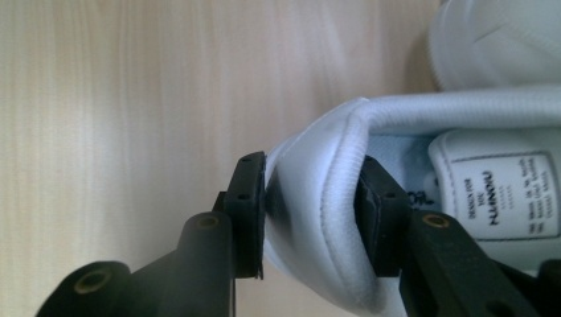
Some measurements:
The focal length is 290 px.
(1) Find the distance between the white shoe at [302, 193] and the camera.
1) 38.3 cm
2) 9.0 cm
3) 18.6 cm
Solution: 2)
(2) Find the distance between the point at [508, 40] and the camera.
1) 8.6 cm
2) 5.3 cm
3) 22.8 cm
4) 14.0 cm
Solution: 4)
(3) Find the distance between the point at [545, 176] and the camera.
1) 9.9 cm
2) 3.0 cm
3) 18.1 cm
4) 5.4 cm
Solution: 1)
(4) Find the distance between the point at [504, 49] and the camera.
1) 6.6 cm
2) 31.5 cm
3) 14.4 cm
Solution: 3)
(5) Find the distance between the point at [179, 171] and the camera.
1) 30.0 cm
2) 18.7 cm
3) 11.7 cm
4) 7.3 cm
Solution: 2)
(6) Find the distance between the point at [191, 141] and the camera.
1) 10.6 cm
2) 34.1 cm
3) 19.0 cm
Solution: 3)
